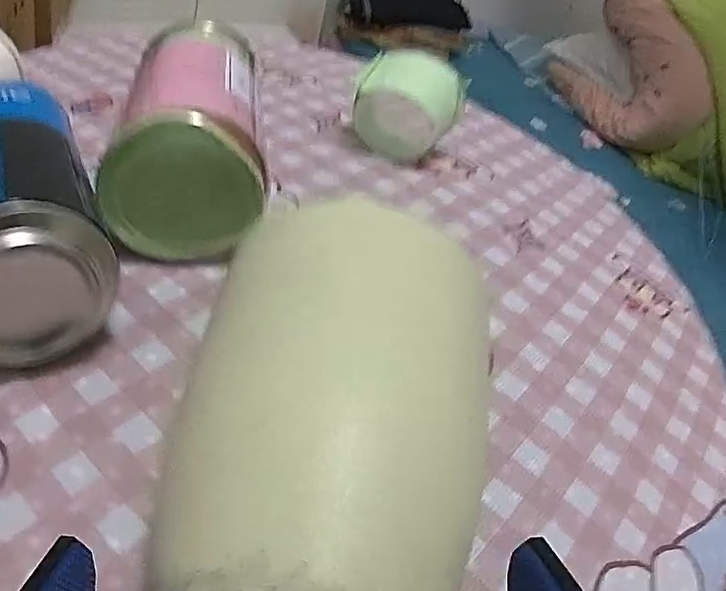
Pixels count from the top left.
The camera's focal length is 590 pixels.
Q: What's the straight distance from the surface at (532, 57) over to the surface at (566, 140)? Measure in m. Format: JSON
A: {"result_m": 0.523}
Q: Guess how far the surface at (532, 57) is from the lens. Measure in m. Format: JSON
A: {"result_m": 1.672}
Q: What's the z-distance of the surface at (300, 456) from the camera? Measure in m. Format: JSON
A: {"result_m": 0.103}
Q: how far the surface at (587, 150) from the surface at (495, 426)
Measure in m. Format: JSON
A: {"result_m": 1.260}
Q: Can you measure the surface at (300, 456) to the surface at (397, 143)? Measure in m. Format: JSON
A: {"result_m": 0.264}
Q: Can you tell me which is farther away, the surface at (397, 143) or the surface at (566, 140)? Format: JSON
A: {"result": "surface at (566, 140)"}
